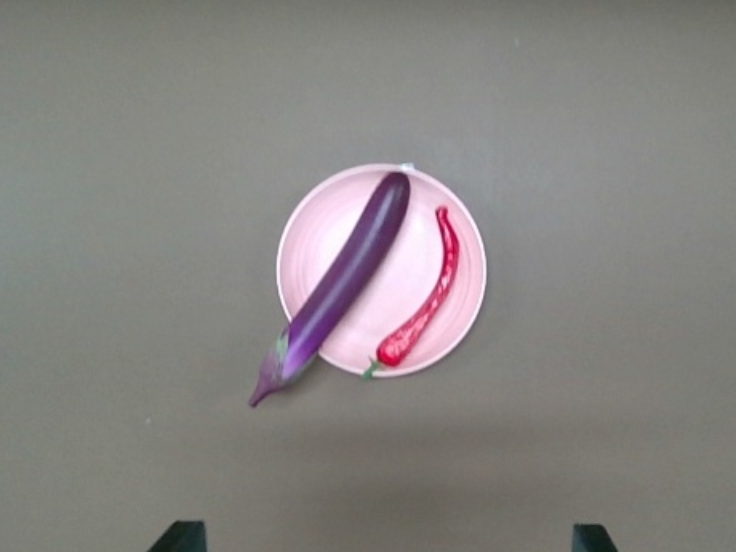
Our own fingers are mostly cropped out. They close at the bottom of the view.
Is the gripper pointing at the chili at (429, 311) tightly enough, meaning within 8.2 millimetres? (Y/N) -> N
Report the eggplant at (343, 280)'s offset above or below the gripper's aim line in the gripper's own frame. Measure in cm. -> up: 4.7 centimetres
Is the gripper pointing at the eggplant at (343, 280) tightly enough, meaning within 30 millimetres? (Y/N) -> N
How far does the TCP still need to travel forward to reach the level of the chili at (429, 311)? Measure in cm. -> 43.0 centimetres
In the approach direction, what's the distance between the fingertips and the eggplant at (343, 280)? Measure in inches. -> 16.0 inches
